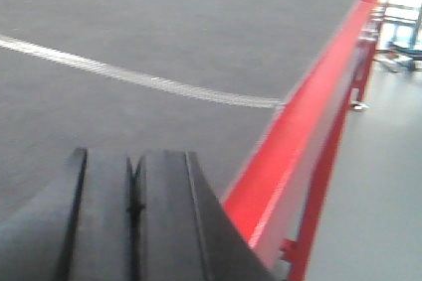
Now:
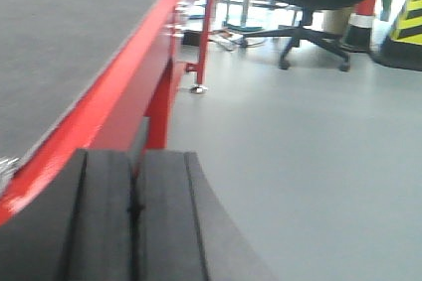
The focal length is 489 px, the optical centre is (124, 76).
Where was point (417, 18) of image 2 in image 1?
out of view
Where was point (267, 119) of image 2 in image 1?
out of view
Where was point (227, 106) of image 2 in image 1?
[384, 125]
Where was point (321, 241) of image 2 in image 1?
out of view
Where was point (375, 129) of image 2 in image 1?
out of view
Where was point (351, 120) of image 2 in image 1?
out of view
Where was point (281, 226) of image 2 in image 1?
out of view
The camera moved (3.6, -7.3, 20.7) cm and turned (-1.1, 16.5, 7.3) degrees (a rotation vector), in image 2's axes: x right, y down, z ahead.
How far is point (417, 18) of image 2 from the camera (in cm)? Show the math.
Same point in image 1: out of view, so can't triangulate
Depth ≈ 286.1 cm
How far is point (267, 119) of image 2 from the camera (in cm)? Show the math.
Same point in image 1: out of view, so can't triangulate
Depth ≈ 220.8 cm
